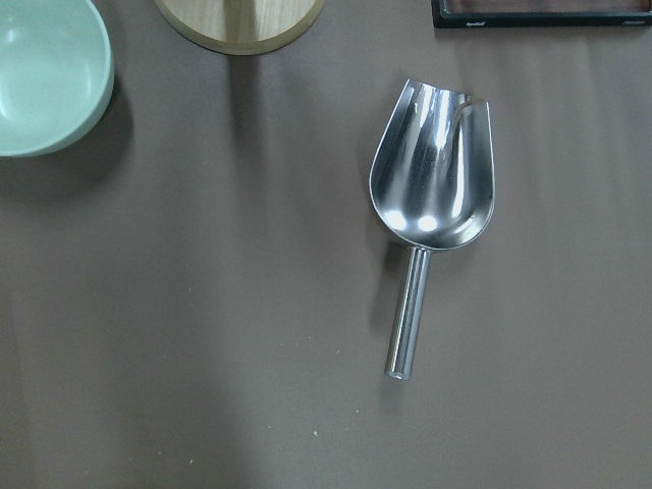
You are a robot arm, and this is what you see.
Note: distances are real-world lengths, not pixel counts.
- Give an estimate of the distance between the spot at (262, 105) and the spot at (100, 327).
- approximately 215 millimeters
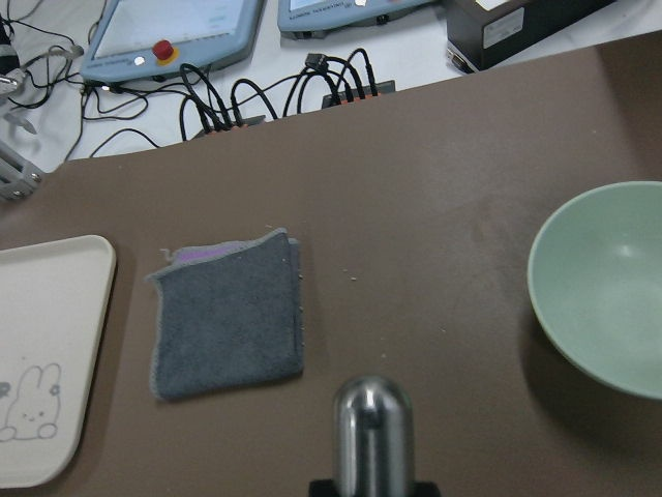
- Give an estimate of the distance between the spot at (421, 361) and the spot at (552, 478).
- approximately 104 millimeters
